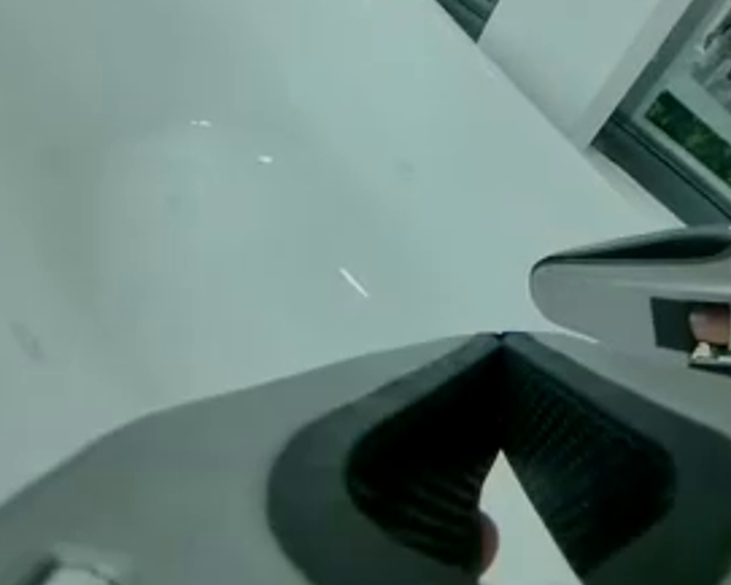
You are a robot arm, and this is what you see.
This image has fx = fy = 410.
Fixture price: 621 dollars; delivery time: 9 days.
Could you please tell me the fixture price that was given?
621 dollars

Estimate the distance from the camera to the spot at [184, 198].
0.747 metres

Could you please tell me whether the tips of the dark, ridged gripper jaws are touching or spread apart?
The tips of the jaws are touching.

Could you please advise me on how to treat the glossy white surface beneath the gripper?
Touch it gently and avoid dragging anything hard across it, so that it doesn't get scratched.

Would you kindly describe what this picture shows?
A grey gripper with dark, ridged jaws is held over a large, smooth, glossy white surface that looks like the inside of a basin or tub, with a bit of greenery visible at the upper right.

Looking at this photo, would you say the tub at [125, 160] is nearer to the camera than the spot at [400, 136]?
No

